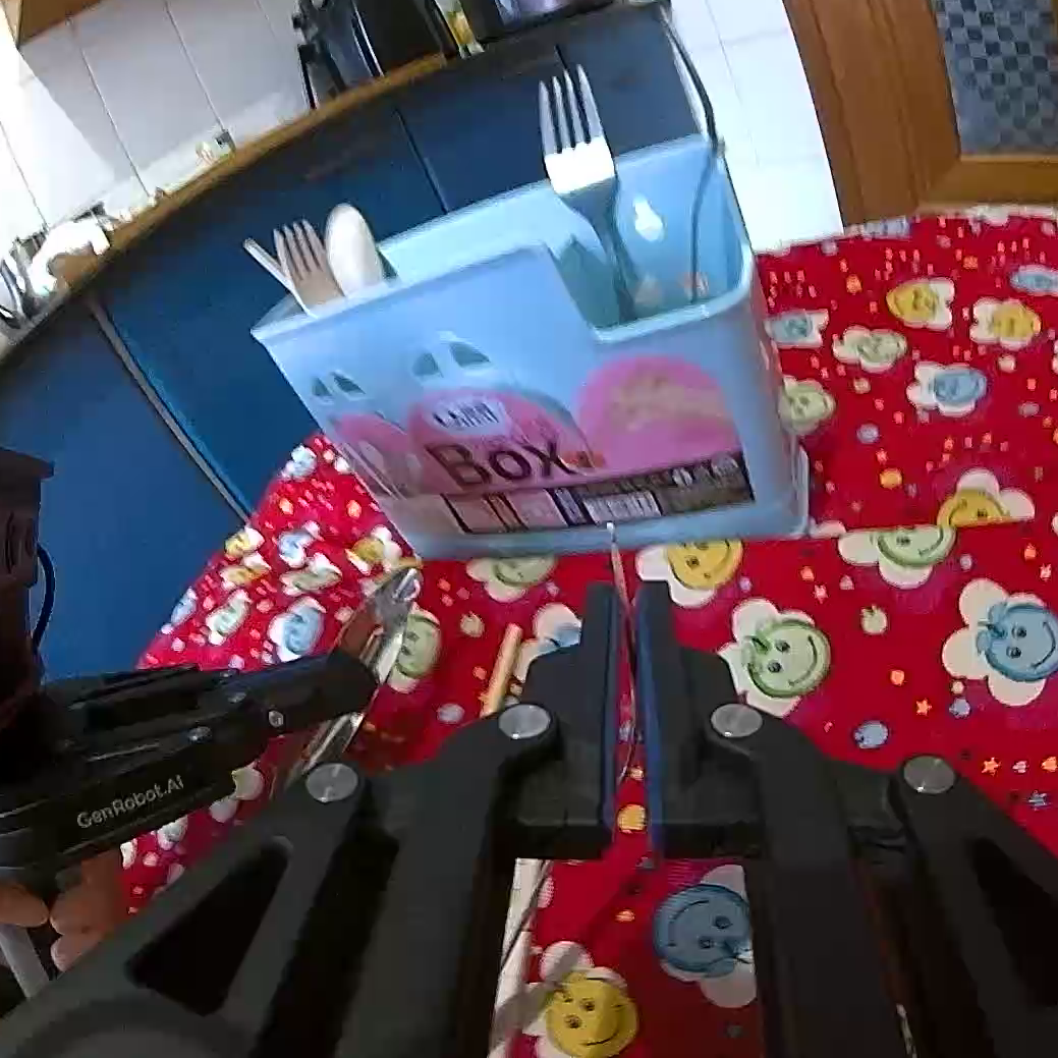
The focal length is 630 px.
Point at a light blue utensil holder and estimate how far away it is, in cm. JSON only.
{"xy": [486, 389], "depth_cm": 19.9}
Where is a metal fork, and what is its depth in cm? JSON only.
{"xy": [576, 150], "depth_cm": 21.2}
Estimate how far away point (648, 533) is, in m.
0.23
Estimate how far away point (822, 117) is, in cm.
115.3
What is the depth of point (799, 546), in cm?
20.7
